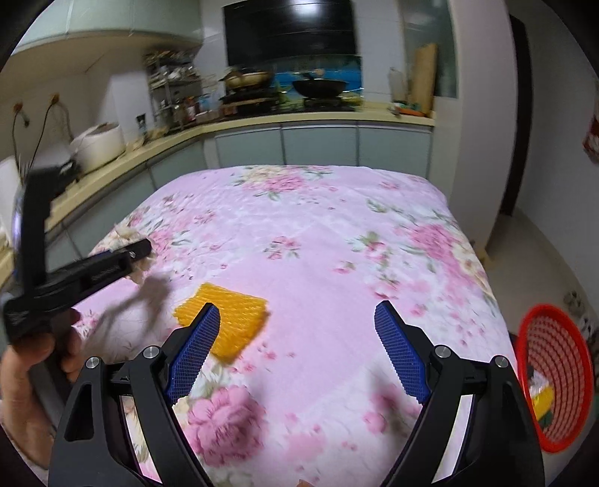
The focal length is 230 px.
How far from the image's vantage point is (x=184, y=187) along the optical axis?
0.474m

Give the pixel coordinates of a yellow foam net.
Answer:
(235,318)

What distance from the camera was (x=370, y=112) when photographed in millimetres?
910

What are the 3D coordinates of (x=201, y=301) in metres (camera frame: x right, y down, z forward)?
(-0.093, 0.053, 0.206)

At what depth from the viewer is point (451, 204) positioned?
2.683 feet

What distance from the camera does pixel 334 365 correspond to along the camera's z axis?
6.30 inches

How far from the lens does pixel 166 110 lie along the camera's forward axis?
1078 millimetres

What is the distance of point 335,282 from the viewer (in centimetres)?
23.2

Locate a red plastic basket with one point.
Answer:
(550,378)

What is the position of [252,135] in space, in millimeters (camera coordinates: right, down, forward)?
(-220, -547, 1031)

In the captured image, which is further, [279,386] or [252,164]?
[252,164]

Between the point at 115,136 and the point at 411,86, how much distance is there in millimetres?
1577

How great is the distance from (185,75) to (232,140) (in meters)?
0.724

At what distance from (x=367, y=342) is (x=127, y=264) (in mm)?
200

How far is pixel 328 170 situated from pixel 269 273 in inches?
12.60

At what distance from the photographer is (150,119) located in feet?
3.406

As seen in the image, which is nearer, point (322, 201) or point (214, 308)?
point (214, 308)

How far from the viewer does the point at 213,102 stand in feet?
4.293

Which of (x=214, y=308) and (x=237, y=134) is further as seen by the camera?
(x=237, y=134)
